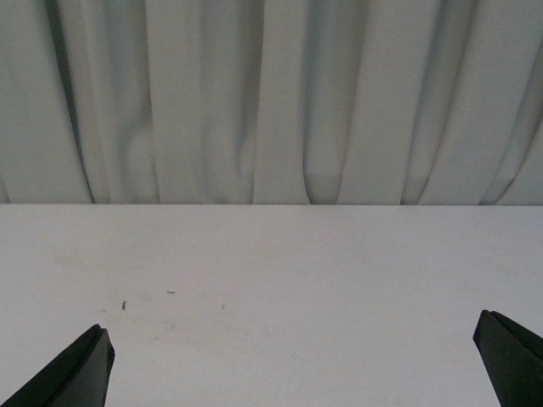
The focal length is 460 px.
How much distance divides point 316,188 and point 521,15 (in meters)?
0.311

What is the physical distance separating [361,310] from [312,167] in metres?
0.222

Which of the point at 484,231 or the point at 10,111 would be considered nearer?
the point at 10,111

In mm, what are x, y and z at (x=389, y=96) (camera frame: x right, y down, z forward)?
(144, -131, 579)

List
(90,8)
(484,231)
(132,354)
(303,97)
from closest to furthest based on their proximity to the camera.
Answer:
(132,354)
(90,8)
(303,97)
(484,231)

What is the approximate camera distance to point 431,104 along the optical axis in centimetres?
60.7

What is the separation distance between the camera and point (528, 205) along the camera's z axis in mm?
687

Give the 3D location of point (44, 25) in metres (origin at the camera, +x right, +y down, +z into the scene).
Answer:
(-0.263, -0.206, 0.516)

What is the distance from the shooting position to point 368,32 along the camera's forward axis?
53.8cm

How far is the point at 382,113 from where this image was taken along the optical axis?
59.0 cm

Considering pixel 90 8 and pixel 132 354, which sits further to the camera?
pixel 90 8

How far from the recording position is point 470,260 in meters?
0.603

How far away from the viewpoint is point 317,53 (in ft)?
1.842

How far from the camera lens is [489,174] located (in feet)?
2.090

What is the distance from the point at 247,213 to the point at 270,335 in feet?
0.858

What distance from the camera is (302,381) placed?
1.343 feet

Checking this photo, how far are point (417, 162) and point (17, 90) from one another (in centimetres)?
53.1

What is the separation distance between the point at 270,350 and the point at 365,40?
36.3 centimetres

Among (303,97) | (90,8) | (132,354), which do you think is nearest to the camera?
(132,354)

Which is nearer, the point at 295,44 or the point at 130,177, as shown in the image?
the point at 295,44

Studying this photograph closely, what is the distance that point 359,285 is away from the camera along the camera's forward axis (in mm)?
544

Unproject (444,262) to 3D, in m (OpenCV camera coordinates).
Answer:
(0.220, 0.076, 0.596)

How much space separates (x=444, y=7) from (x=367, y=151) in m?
0.186
